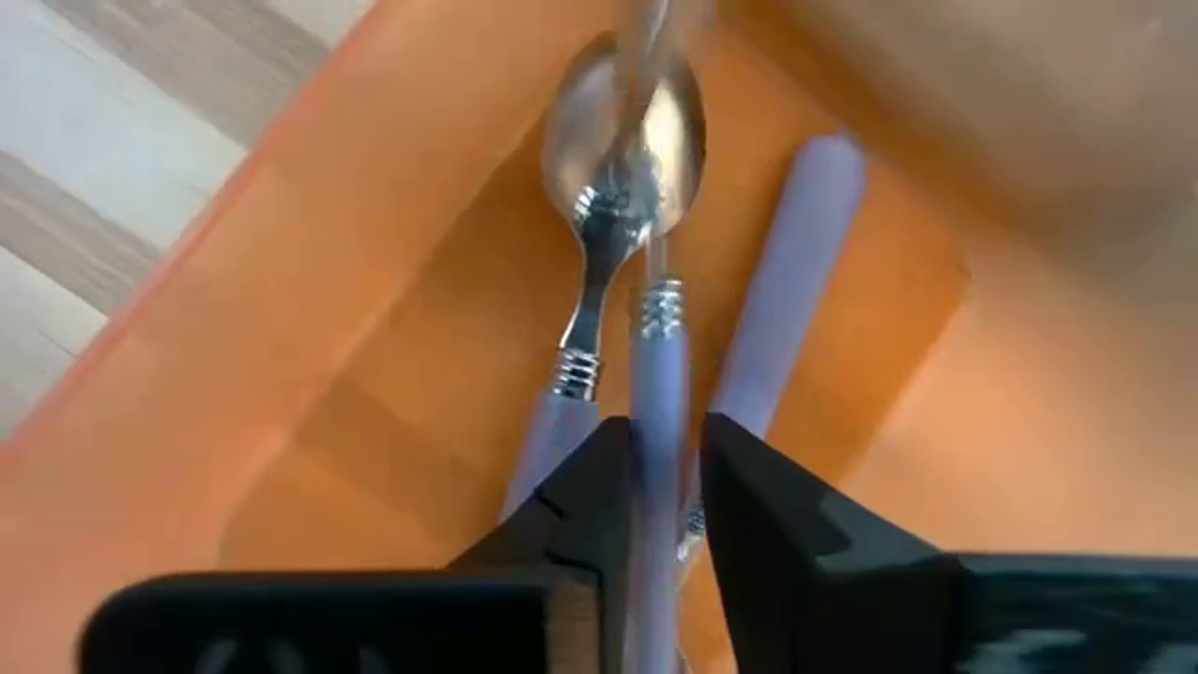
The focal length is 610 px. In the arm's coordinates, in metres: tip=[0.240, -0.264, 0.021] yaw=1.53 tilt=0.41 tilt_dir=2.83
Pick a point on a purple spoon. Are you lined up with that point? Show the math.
Purple spoon: pixel (654, 356)
Where the gripper would land: (665, 437)
Gap right in the image: about -0.002 m
Gap up in the image: about 0.015 m
Image right, in the arm's axes = (cos(yaw), sin(yaw)) = (cos(1.53), sin(1.53)) = (0.041, 0.999)
Image up, in the arm's axes = (-sin(yaw), cos(yaw)) = (-0.999, 0.041)
Move = gap right * image right + gap up * image up = -0.002 * (0.041, 0.999) + 0.015 * (-0.999, 0.041) = (-0.015, -0.001) m
New position = tip + move = (0.240, -0.264) + (-0.015, -0.001) = (0.225, -0.265) m
Length of the move = sqrt((-0.015)^2 + (-0.001)^2) = 0.015 m
Lined up (within 0.02 m)? 0.015 < 0.02, so yes
